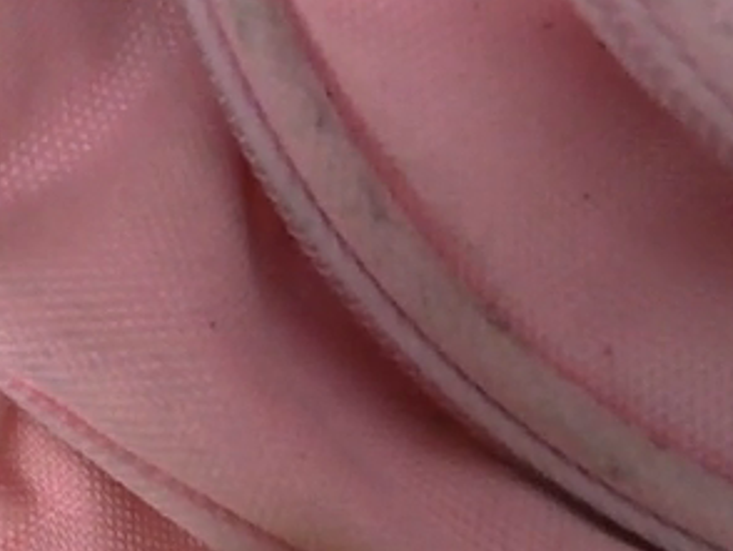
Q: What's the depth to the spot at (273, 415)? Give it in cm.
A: 8.2 centimetres.
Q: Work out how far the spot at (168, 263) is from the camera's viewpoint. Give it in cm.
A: 8.3 centimetres.
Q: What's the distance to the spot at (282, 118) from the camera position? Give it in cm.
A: 8.5 centimetres.
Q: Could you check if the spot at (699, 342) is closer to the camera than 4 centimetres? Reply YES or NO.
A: NO.
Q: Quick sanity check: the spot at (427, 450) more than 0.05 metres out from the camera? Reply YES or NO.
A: YES.
